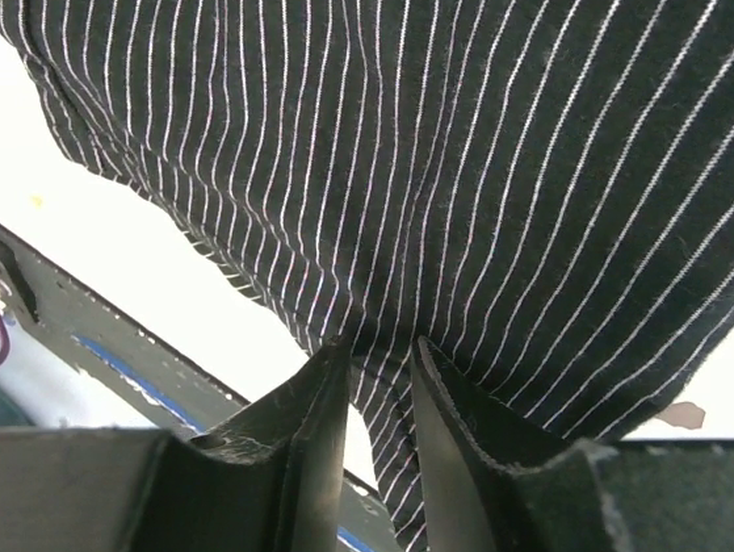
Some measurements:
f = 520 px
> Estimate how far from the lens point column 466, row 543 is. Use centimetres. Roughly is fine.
Maybe 6 cm.
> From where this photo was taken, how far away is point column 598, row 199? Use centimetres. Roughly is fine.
Looks like 9 cm.
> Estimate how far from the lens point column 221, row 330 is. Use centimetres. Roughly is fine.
Somewhere near 22 cm.
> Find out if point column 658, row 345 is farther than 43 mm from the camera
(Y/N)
Y
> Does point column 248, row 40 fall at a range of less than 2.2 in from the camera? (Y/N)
N
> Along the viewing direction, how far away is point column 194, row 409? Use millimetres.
Estimated at 297 mm.
